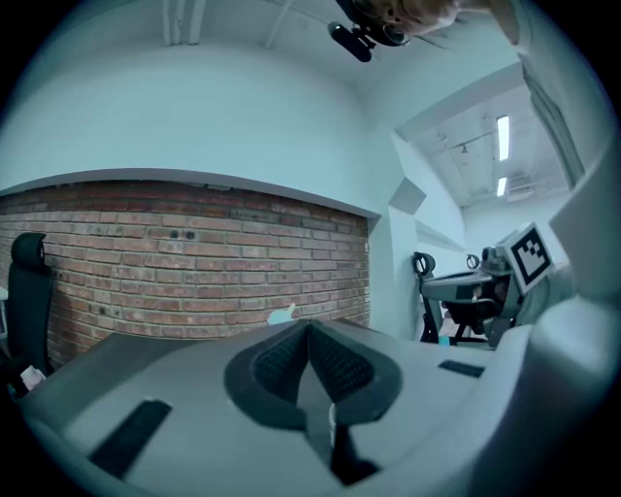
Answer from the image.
is point (319,313) closer than 0.6 m to the camera
No.
Checking: how far is point (389,155) from point (221,148) in m?
1.003 m.
Of point (364,187) and point (279,341), is the latter farther from the camera?
No.
Which of point (221,148) and point (282,346) is at the greater distance from the camera?
Point (221,148).
